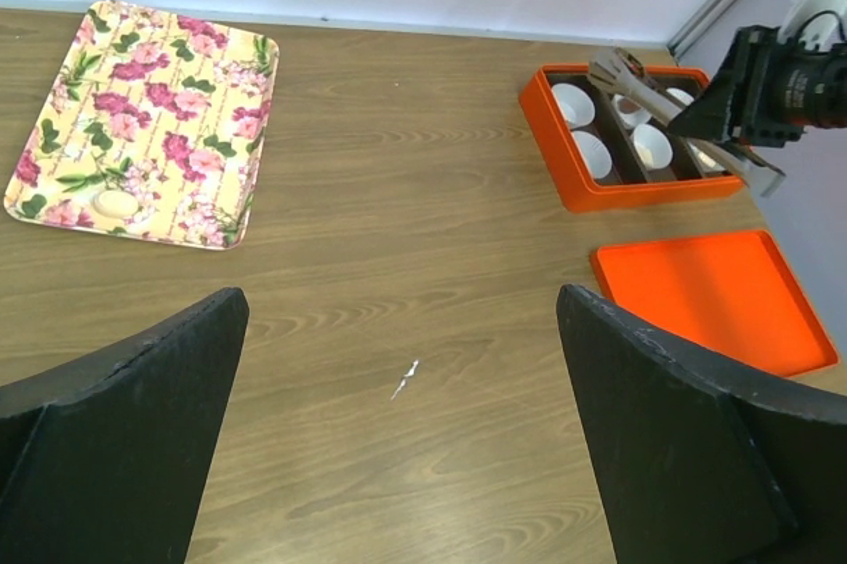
Operator: Tell me the sideways offset of the small white scrap seen at (x=411, y=369) relative to the end effector. Give it in meters.
Robot: right 0.008 metres
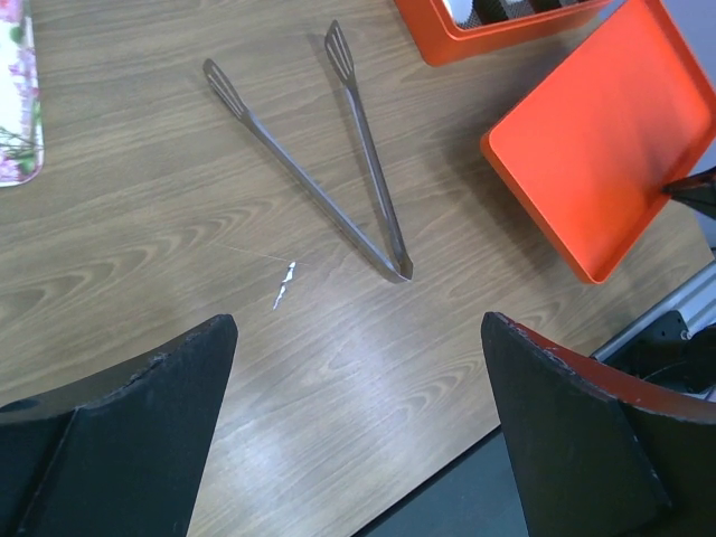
Operator: Tell me the sideways offset of the flowered tray seen at (x=20, y=125) relative to the end effector. Give it in meters.
Robot: left 0.266 metres
